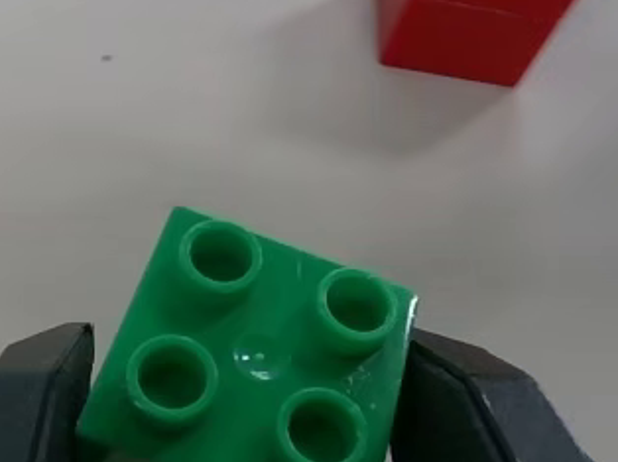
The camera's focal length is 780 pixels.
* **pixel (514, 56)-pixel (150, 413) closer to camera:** Pixel (150, 413).
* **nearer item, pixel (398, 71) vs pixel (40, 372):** Pixel (40, 372).
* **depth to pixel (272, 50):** 18cm.
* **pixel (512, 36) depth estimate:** 18cm.
